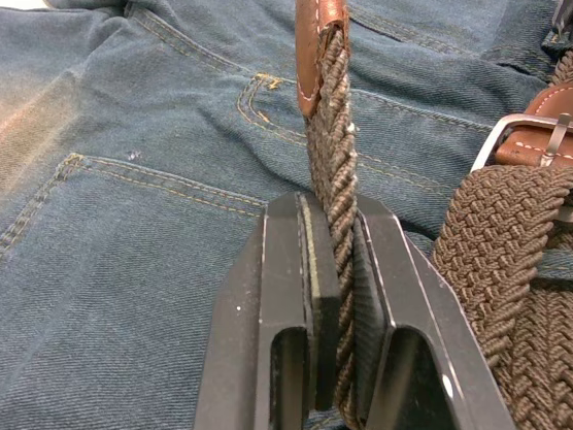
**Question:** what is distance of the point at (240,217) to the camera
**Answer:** about 7.2 inches

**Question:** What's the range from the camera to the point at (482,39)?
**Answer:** about 8.9 inches

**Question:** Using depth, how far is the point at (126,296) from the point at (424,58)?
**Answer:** about 7.2 inches

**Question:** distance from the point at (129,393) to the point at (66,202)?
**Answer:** about 4.5 inches

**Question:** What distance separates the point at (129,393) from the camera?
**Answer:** about 5.8 inches

